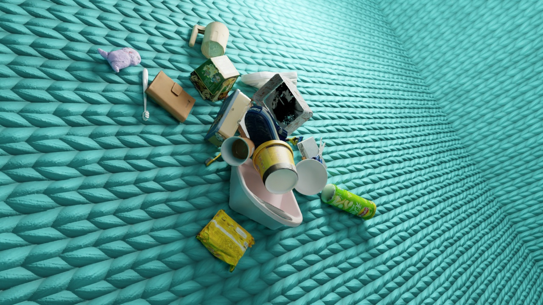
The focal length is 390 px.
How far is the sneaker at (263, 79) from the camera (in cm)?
140.9
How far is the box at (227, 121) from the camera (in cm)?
114.1
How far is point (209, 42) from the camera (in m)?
1.27
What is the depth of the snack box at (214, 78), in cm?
121.1
